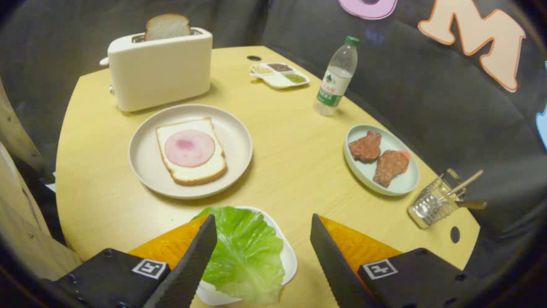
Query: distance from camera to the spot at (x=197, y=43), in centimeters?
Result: 31.3 cm
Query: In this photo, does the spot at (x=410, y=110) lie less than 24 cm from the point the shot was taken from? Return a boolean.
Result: false
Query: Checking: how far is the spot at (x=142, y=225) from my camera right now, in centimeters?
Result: 22.4 cm
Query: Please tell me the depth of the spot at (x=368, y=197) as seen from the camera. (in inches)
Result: 13.5 in
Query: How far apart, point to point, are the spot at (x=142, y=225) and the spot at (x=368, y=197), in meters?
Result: 0.381 m
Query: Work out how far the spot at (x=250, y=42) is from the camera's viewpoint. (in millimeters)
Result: 854 mm
